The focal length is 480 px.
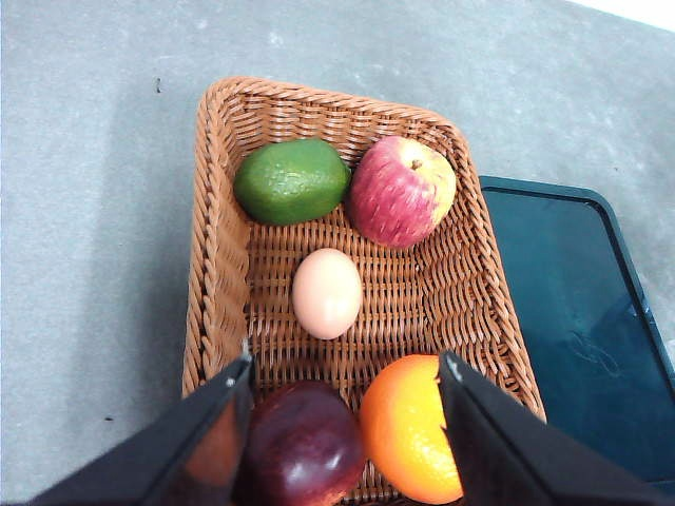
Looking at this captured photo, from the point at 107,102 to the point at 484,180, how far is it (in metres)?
0.319

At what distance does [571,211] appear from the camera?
46.5 cm

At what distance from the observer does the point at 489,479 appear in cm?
9.1

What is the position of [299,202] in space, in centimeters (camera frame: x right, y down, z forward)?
(-3.4, -3.2, 31.0)

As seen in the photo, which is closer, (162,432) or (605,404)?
(162,432)

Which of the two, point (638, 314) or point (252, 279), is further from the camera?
point (638, 314)

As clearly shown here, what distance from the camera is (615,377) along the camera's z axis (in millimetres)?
387

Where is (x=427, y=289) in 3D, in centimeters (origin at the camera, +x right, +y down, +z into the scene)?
(5.7, 2.8, 35.5)

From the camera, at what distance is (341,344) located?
317 mm

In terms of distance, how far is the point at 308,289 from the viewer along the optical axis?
0.960 feet

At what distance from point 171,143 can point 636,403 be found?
1.359ft

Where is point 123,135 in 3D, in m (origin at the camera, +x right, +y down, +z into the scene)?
(-0.166, -0.086, 0.353)

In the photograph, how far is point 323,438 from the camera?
0.743 ft

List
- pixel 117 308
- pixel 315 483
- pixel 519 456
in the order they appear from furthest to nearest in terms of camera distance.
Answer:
pixel 117 308 > pixel 315 483 > pixel 519 456

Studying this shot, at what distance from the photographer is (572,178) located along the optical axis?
1.622 ft

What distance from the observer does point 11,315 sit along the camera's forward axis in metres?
0.275

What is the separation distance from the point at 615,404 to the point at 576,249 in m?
0.139

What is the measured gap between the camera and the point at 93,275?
0.982 feet

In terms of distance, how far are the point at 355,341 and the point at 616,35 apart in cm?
63.2

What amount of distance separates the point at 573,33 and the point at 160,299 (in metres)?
0.624

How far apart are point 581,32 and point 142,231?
0.625 metres

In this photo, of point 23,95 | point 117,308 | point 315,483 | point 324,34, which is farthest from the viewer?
point 324,34

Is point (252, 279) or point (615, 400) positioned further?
point (615, 400)
